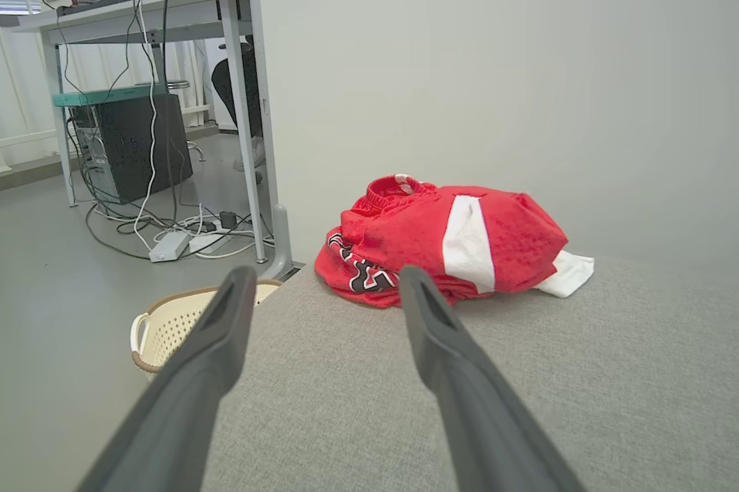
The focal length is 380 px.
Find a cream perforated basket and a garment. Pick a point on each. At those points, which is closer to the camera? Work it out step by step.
Cream perforated basket: pixel (160, 326), depth ≈ 78.2 cm
Garment: pixel (475, 234), depth ≈ 30.9 cm
Compare the depths: 30.9 < 78.2
Closer to the camera: garment
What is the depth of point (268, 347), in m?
0.331
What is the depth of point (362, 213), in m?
0.467
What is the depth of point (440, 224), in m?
0.329
